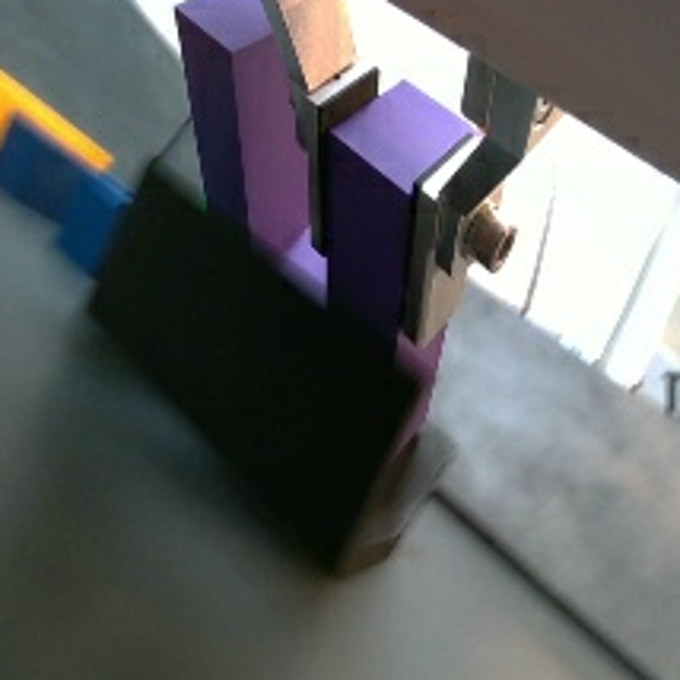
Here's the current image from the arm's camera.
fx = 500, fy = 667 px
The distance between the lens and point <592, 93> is 6.8 cm.
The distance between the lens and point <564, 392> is 42.1 cm.
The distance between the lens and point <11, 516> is 7.4 cm.
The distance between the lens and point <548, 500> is 35.3 cm.
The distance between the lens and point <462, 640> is 15.4 cm.
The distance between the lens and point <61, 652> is 6.0 cm.
